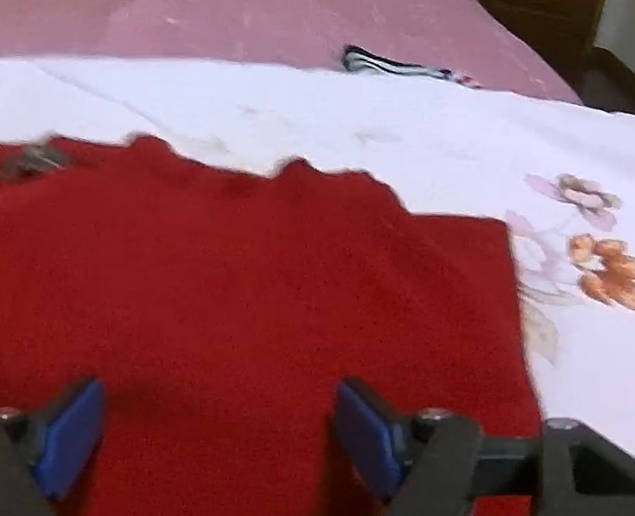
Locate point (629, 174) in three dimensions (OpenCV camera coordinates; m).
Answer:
(0.212, -0.054, 0.358)

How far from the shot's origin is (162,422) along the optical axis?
158 mm

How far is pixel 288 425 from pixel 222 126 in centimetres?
21.8

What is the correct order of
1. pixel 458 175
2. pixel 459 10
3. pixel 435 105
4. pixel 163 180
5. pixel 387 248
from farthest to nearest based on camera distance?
1. pixel 459 10
2. pixel 435 105
3. pixel 458 175
4. pixel 163 180
5. pixel 387 248

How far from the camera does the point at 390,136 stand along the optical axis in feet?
1.159

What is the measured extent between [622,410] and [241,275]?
0.535 feet

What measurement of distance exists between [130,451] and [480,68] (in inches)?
42.84

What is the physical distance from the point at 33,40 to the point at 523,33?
8.564ft

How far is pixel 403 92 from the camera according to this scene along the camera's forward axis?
40.6 centimetres

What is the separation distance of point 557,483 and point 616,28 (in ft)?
11.878

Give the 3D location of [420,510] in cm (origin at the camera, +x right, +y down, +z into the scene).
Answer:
(1.4, 3.2, 7.0)

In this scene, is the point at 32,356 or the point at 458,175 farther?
the point at 458,175

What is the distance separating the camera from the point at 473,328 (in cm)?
20.0

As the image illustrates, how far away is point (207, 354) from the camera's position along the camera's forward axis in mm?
178

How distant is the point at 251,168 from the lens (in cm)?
30.8

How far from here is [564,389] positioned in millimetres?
220

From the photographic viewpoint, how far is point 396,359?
187 millimetres

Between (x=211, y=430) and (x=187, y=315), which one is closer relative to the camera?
(x=211, y=430)

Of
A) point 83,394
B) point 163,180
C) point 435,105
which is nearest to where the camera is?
point 83,394

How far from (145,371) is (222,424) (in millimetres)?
29

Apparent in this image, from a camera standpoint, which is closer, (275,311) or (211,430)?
(211,430)

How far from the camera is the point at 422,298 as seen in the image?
0.685 feet

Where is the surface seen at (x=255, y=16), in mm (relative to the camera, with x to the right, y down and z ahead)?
(-118, -503, 1165)
